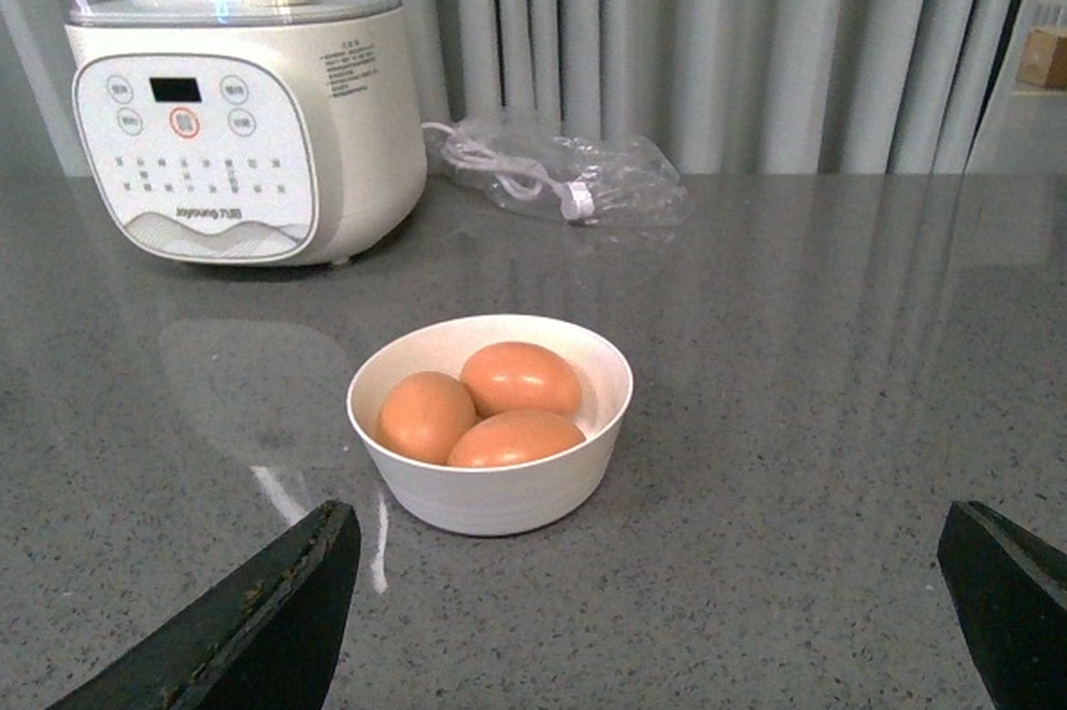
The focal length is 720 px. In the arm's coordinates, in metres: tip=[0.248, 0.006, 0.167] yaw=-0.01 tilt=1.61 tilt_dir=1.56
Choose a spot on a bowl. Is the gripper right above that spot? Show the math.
Bowl: at (496, 503)
Where the gripper would land: below the image
Gap right in the image ≈ -0.041 m
Gap up in the image ≈ 0.134 m
Image right, in the arm's axes = (cos(yaw), sin(yaw)) = (cos(-0.01), sin(-0.01)) = (1.000, -0.010)
Image up, in the arm's axes = (-sin(yaw), cos(yaw)) = (0.010, 1.000)
Move = gap right * image right + gap up * image up = -0.041 * (1.000, -0.010) + 0.134 * (0.010, 1.000) = (-0.040, 0.134) m
Goal = tip + move = (0.248, 0.006) + (-0.040, 0.134) = (0.208, 0.140) m
Length of the move = sqrt((-0.040)^2 + 0.134^2) = 0.140 m
Lined up (within 0.02 m)? 0.140 >= 0.02, so no
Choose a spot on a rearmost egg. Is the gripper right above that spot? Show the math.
Rearmost egg: at (521, 377)
Where the gripper would land: below the image
Gap right in the image ≈ -0.036 m
Gap up in the image ≈ 0.200 m
Image right, in the arm's axes = (cos(yaw), sin(yaw)) = (cos(-0.01), sin(-0.01)) = (1.000, -0.010)
Image up, in the arm's axes = (-sin(yaw), cos(yaw)) = (0.010, 1.000)
Move = gap right * image right + gap up * image up = -0.036 * (1.000, -0.010) + 0.200 * (0.010, 1.000) = (-0.034, 0.200) m
Goal = tip + move = (0.248, 0.006) + (-0.034, 0.200) = (0.214, 0.206) m
Length of the move = sqrt((-0.034)^2 + 0.200^2) = 0.203 m
Lined up (within 0.02 m)? 0.203 >= 0.02, so no
